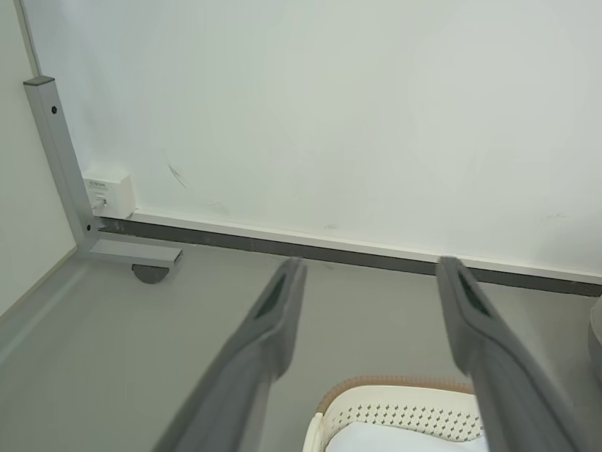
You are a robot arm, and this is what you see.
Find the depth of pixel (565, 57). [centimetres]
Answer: 57
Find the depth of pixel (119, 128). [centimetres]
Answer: 80
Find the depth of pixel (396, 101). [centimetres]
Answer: 67
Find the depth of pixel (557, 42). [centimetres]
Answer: 56
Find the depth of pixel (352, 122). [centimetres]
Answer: 70
